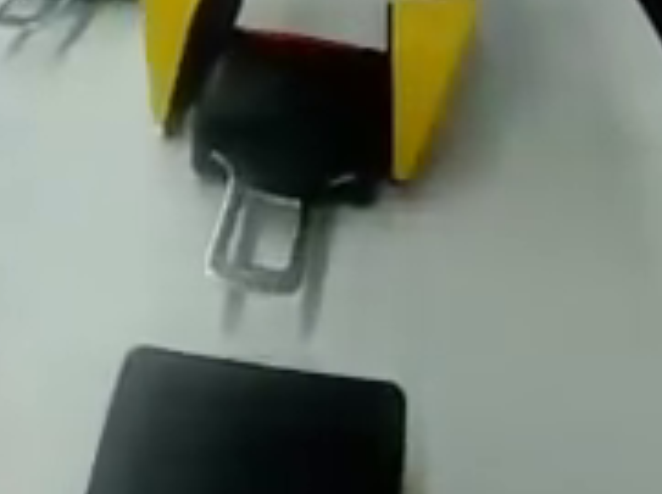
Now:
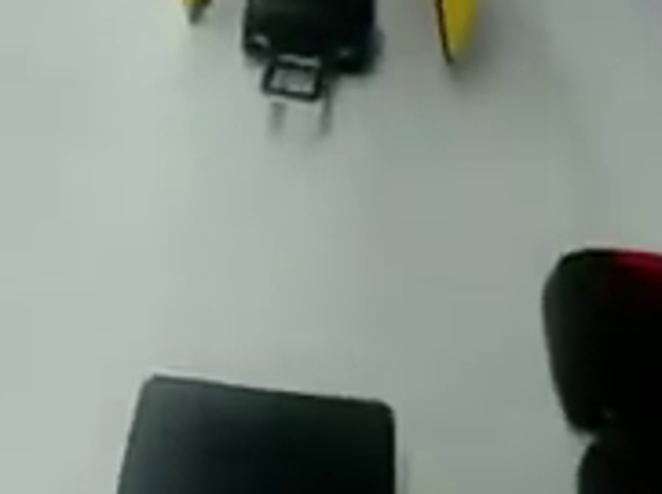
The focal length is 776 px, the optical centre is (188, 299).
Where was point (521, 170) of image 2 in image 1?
hidden
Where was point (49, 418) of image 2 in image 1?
out of view
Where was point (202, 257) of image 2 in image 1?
out of view
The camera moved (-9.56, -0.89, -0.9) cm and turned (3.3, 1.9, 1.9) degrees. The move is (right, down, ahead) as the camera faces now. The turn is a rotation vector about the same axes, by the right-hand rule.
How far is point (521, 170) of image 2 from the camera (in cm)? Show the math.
In image 1: hidden, so can't triangulate
Depth ≈ 24.0 cm
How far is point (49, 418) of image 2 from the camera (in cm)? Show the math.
In image 1: out of view, so can't triangulate
Depth ≈ 17.5 cm
